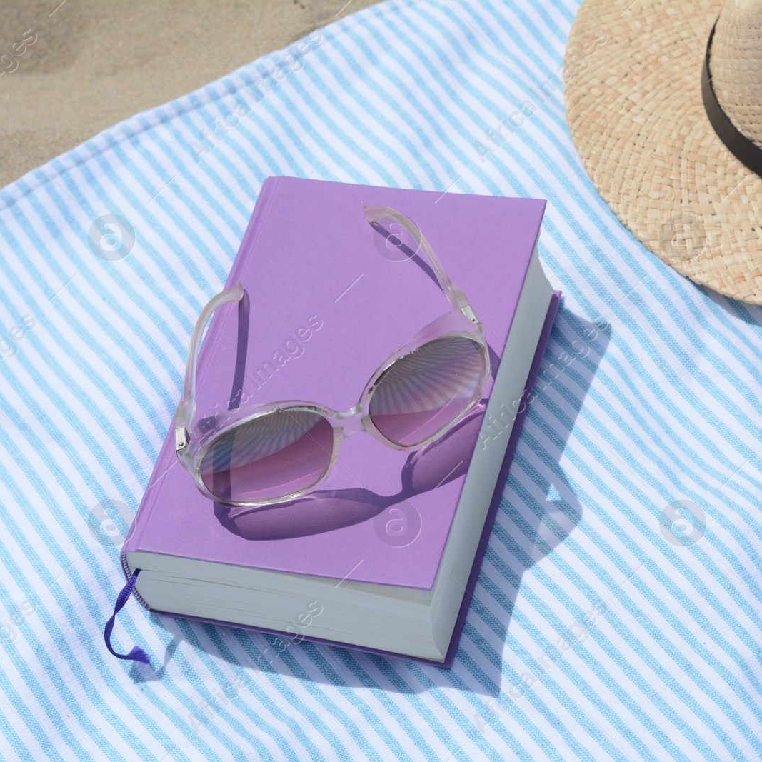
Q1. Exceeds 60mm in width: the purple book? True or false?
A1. True

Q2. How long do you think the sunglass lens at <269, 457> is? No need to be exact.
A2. ~58mm

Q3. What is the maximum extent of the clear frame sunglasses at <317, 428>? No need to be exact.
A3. ~139mm

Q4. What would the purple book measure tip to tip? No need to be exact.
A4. ~209mm

